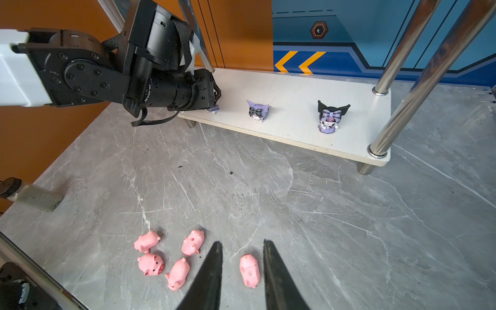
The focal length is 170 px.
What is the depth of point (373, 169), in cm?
36.5
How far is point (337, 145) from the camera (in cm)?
33.8
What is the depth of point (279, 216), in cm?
35.2
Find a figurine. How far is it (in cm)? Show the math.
Location: (331, 113)
Endpoints: (330, 133), (333, 107)
Apparent size = sqrt((333 - 330)**2 + (133 - 107)**2) = 26 px
True size ~ 5.1 cm
Distance from the camera = focal length * true size / apparent size = 170 * 5.1 / 26 = 33.3 cm
